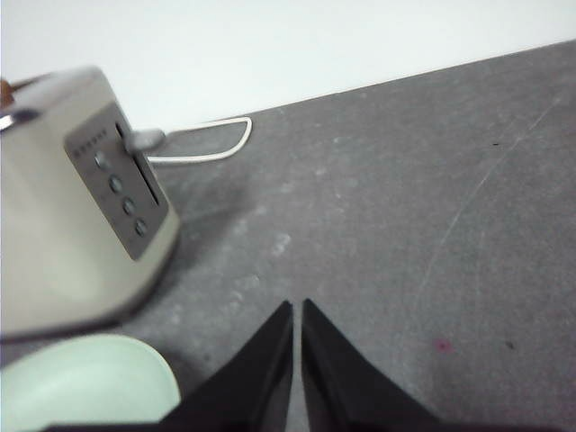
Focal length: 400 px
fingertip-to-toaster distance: 9 inches.
